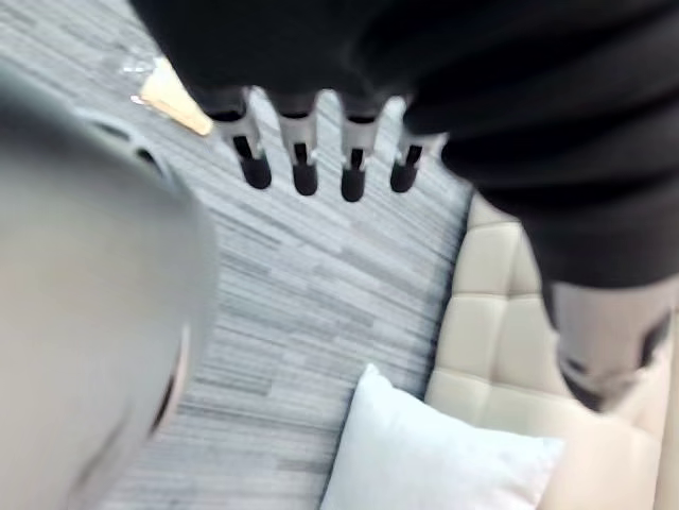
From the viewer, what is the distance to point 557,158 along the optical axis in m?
0.089

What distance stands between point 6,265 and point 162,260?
70mm

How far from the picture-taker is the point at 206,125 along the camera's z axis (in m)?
0.495

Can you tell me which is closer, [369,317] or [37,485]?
[37,485]

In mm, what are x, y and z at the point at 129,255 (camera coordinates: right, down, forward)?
(-108, -5, 158)

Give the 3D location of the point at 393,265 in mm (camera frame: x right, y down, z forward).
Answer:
(98, -1, 679)

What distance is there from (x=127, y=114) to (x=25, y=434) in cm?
46.2

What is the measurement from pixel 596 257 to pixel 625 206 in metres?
0.023

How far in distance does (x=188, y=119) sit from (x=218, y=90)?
44.3 centimetres

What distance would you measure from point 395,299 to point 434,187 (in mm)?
295

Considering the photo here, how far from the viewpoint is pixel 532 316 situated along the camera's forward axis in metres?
0.563

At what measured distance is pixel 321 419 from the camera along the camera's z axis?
0.558 m

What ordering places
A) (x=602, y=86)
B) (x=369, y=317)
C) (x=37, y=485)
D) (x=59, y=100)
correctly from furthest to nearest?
(x=369, y=317) → (x=59, y=100) → (x=37, y=485) → (x=602, y=86)

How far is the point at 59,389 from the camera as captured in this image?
12.8 centimetres

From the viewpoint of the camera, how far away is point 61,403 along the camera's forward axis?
13.0cm

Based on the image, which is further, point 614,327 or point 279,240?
point 279,240

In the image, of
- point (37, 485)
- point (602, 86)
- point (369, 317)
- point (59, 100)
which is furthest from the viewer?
point (369, 317)

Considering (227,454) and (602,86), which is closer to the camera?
(602,86)

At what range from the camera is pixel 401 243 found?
0.697 meters

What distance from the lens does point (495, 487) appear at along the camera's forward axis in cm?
41.3

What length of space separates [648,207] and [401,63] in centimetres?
8.1

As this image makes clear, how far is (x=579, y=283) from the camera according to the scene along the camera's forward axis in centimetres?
12.0

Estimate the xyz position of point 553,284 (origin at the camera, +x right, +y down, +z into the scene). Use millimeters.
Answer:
(84, 8, 129)
